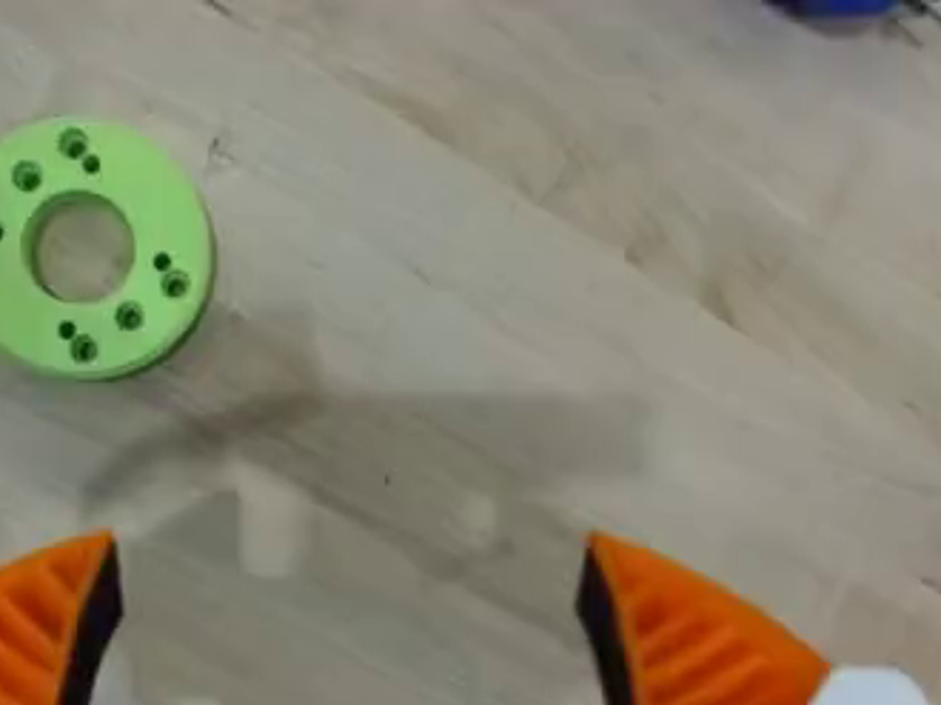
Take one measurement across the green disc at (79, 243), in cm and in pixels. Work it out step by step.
Physical size ≈ 8.6 cm
Edges: (79, 121), (79, 378)
Apparent size = 378 - 121 = 257 px
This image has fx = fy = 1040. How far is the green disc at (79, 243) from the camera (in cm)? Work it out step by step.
Depth = focal length * physical size / apparent size = 1040 * 8.6 / 257 = 34.8 cm
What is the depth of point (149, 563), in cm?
38.1
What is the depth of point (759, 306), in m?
0.391
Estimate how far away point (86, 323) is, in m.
0.354
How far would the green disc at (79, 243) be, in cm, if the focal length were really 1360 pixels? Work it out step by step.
Depth = focal length * physical size / apparent size = 1360 * 8.6 / 257 = 45.5 cm
